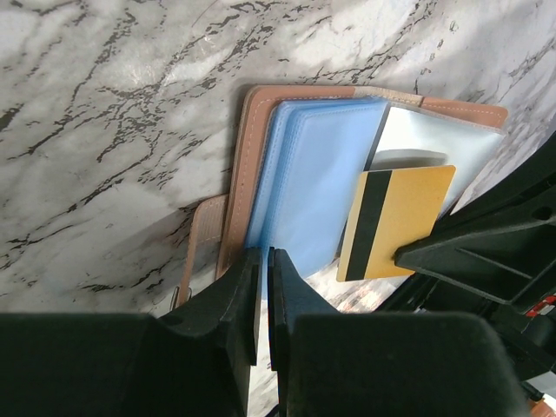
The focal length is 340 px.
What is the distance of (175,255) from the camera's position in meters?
0.13

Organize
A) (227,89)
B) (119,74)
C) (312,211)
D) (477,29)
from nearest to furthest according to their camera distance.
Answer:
(119,74)
(227,89)
(312,211)
(477,29)

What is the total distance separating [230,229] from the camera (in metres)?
0.14

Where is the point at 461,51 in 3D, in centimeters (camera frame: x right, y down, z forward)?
(10.8, -9.6, 20.2)

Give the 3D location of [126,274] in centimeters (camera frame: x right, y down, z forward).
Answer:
(-5.4, 2.2, 11.9)

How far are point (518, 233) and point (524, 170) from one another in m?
0.04

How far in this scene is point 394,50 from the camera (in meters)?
0.16

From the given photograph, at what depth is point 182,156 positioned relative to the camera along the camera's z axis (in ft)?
0.36

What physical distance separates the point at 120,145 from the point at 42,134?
19 mm

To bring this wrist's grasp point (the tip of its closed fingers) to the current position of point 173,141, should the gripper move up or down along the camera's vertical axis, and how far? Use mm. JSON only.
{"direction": "up", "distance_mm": 41}

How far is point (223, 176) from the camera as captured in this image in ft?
0.41

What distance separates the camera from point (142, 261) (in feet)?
0.40

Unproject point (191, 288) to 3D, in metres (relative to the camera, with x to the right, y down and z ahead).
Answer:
(-0.038, 0.033, 0.146)

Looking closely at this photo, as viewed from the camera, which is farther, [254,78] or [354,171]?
[354,171]

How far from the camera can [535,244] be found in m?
0.20

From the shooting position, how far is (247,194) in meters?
0.13

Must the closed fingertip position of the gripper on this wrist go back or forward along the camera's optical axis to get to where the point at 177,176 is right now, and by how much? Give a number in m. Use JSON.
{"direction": "back", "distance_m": 0.036}

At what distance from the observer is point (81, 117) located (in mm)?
85

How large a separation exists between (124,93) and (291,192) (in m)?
0.07

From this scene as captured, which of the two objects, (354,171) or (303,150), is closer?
(303,150)

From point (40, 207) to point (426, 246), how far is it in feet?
0.62

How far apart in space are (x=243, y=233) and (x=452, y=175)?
0.372ft

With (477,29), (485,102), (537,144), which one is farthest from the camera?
(537,144)

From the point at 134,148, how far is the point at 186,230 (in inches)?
1.55

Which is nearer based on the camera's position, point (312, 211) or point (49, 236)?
point (49, 236)

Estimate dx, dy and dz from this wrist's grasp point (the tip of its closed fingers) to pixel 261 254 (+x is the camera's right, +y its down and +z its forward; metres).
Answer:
(-0.002, -0.001, -0.001)

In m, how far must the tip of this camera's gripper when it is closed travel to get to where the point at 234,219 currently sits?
0.02
